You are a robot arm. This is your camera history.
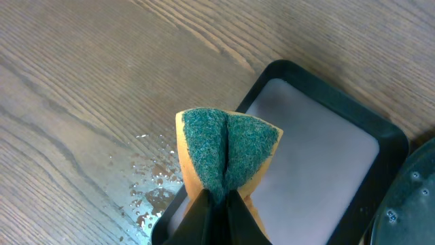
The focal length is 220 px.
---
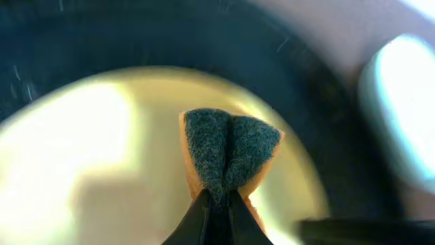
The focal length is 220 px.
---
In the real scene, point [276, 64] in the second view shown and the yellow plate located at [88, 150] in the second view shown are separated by 15.8 cm, point to point.
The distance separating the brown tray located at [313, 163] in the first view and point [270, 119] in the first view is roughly 7.6 cm.
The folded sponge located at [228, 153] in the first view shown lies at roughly 10.2 cm from the camera.
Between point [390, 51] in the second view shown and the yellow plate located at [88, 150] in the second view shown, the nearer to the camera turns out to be the yellow plate located at [88, 150] in the second view shown.
